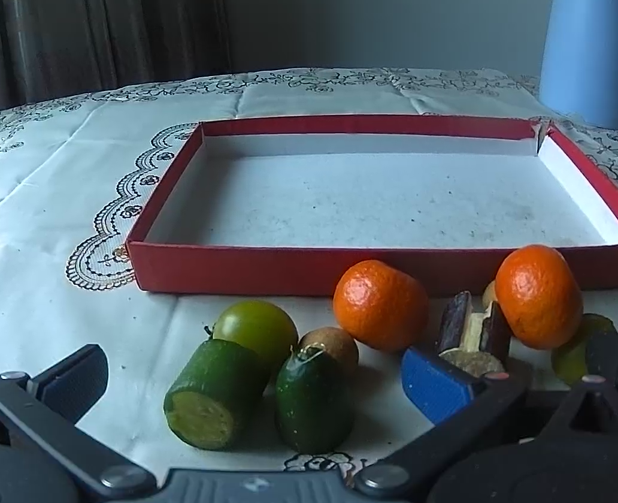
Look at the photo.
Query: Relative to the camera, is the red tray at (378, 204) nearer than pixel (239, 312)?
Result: No
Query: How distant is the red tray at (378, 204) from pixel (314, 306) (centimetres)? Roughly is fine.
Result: Approx. 11 centimetres
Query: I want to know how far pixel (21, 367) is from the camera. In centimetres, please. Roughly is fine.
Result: Approx. 19 centimetres
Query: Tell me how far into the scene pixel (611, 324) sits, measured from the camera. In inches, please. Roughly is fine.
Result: Approx. 7 inches
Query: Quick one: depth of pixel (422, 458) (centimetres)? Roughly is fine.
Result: Approx. 7 centimetres
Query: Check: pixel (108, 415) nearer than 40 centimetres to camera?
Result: Yes
